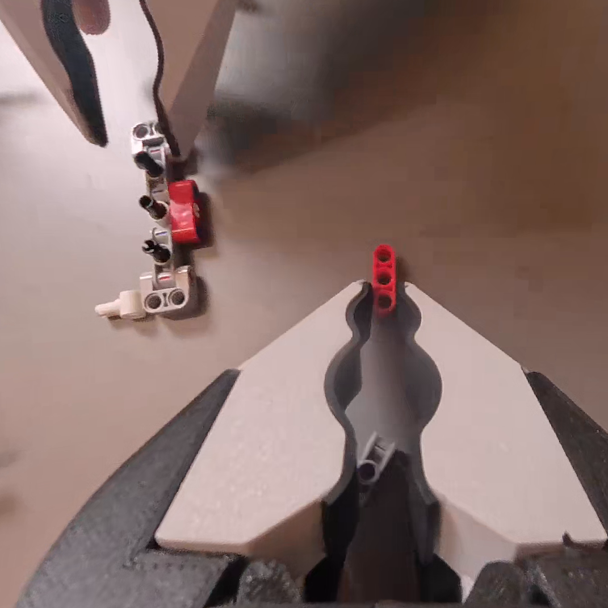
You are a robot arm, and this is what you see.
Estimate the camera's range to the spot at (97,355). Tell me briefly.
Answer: About 17.3 cm from the camera.
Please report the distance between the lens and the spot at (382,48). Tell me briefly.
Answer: Somewhere near 17.9 cm.
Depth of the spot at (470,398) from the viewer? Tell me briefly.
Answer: Close to 8.3 cm.
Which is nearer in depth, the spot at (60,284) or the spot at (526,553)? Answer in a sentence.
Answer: The closer one is the spot at (526,553).
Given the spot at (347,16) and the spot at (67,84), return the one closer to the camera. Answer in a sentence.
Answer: The spot at (67,84) is closest.
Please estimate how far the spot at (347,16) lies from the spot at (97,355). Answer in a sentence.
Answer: It's about 15.8 cm.
